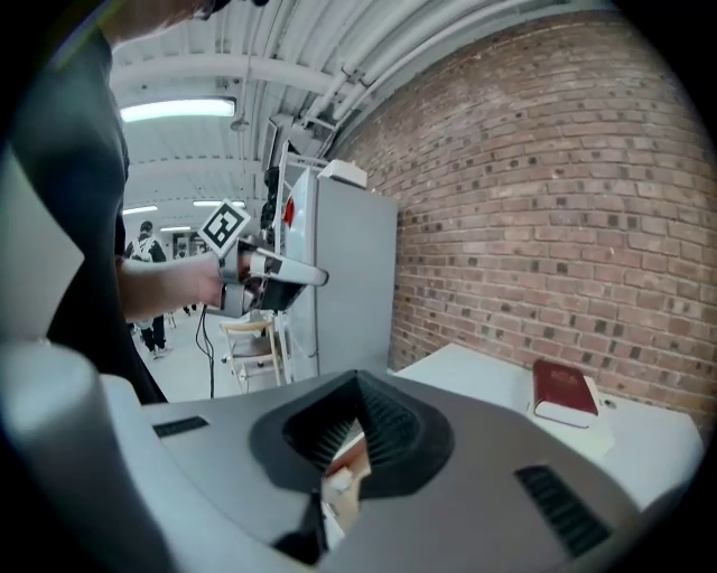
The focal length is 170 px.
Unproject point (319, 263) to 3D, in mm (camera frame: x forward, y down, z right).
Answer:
(730, -111, -182)

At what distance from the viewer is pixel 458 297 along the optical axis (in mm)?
750

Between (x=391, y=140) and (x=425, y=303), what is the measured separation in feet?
3.93

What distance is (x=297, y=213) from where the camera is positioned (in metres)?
0.74

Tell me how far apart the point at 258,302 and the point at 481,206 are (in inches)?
34.67

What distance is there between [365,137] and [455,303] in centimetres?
161.8

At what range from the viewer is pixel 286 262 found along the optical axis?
0.20 meters

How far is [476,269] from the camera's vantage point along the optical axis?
0.67 metres

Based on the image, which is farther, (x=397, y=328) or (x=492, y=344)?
(x=397, y=328)

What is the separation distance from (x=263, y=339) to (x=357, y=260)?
4.002ft

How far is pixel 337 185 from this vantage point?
71.2 cm

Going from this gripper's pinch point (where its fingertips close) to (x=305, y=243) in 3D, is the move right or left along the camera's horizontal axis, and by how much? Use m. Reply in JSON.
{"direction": "left", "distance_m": 0.229}

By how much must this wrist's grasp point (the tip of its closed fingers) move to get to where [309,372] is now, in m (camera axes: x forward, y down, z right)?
(0.691, 0.379, -0.257)

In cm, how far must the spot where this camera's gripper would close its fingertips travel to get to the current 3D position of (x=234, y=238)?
20.8

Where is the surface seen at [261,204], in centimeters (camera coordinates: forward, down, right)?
(343.6, -202.1, -237.3)

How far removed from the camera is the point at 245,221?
18.7 centimetres

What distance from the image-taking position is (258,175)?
8.059 feet

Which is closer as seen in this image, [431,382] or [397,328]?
[431,382]

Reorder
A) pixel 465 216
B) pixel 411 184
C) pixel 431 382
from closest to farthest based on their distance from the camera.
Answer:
pixel 431 382, pixel 465 216, pixel 411 184

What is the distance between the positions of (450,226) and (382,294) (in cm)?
52.4

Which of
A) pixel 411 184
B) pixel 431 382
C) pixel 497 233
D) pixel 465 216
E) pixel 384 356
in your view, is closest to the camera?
pixel 431 382

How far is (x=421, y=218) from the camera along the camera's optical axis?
0.89 meters

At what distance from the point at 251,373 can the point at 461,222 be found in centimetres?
213.8

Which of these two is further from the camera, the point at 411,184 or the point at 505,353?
the point at 411,184

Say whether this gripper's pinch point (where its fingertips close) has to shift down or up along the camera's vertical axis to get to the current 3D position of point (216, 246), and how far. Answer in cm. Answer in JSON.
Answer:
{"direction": "up", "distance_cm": 10.8}

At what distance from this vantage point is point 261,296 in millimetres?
243

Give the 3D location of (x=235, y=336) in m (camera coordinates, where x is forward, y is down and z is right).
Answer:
(1.381, 0.463, -1.212)
